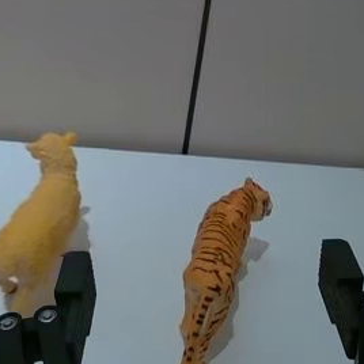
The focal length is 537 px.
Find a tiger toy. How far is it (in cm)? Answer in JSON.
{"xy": [222, 262], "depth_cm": 23.7}
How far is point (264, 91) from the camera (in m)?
0.366
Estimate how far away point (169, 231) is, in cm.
32.4
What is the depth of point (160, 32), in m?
0.340
